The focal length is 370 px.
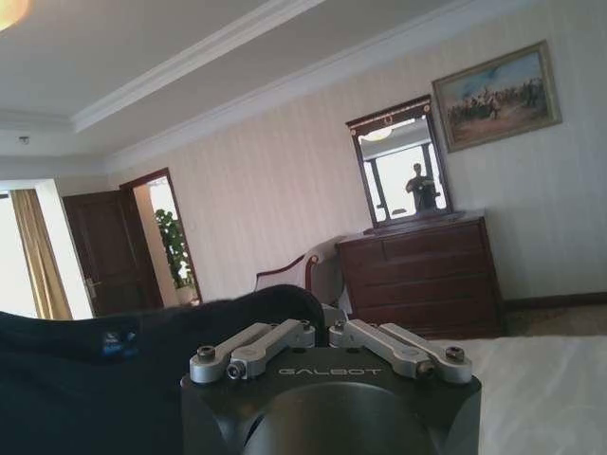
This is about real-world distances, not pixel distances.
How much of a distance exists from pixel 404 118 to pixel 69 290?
4235 mm

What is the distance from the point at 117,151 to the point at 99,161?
11.58 inches

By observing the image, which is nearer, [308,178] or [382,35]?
[382,35]

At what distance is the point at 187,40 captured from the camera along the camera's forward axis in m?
2.677

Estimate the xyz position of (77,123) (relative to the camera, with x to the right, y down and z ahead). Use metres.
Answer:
(-2.143, -1.033, 3.559)

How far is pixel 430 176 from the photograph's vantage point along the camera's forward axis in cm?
307.4

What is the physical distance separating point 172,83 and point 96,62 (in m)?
0.559

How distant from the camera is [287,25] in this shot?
2.511 metres

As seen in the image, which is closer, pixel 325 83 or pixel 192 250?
pixel 325 83

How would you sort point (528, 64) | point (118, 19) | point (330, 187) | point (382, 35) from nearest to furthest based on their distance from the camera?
point (118, 19) → point (528, 64) → point (382, 35) → point (330, 187)

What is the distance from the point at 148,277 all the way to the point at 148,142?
5.715 ft

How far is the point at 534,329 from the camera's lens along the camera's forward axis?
2.592m

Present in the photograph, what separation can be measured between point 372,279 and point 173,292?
3265 mm

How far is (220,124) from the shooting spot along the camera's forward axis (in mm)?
3959

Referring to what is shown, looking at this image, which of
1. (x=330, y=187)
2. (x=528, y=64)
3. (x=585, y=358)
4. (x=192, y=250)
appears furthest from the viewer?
(x=192, y=250)

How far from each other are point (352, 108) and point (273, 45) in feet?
2.949

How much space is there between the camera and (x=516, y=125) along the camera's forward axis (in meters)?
2.754

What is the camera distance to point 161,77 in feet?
9.834

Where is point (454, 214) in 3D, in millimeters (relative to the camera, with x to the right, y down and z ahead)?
(1222, -125, 2919)

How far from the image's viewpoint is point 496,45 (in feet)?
8.958

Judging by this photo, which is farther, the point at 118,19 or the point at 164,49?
the point at 164,49

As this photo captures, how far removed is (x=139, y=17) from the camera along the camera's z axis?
2278 millimetres

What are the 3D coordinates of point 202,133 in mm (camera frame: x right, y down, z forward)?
(-1067, -1074, 4088)
